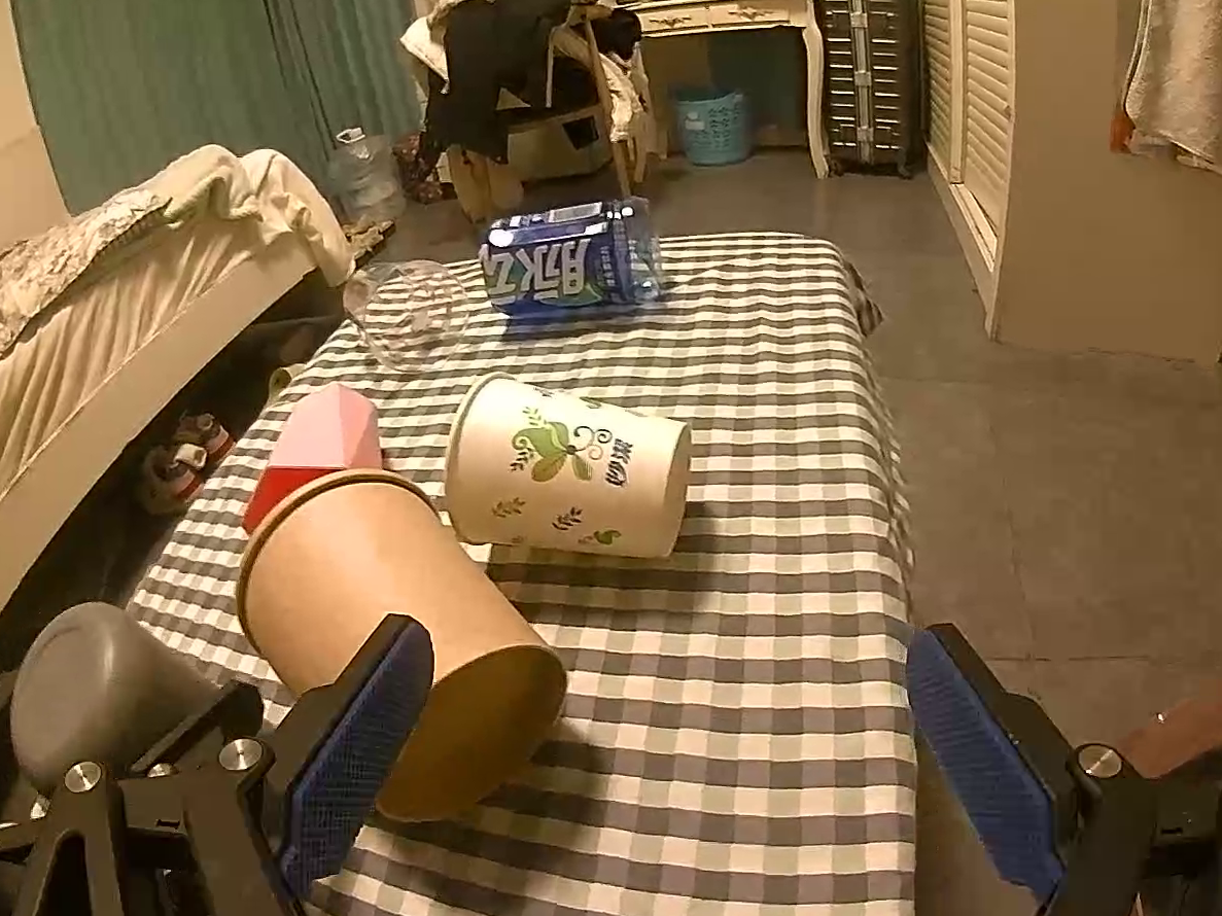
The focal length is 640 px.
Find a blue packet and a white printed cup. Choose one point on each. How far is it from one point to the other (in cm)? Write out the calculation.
Blue packet: pixel (578, 256), depth ≈ 37.1 cm
White printed cup: pixel (544, 469), depth ≈ 21.7 cm
Difference in the image plane ≈ 12.4 cm
Depth difference = 37.1 − 21.7 = 15.4 cm
Distance = √(difference in the image plane² + depth difference²) = √(12.4² + 15.4²) = 19.8 cm
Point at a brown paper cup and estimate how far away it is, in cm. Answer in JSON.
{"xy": [354, 549], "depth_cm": 16.7}
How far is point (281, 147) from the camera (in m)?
2.70
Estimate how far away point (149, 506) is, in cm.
109.8
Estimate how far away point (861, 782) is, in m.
0.17
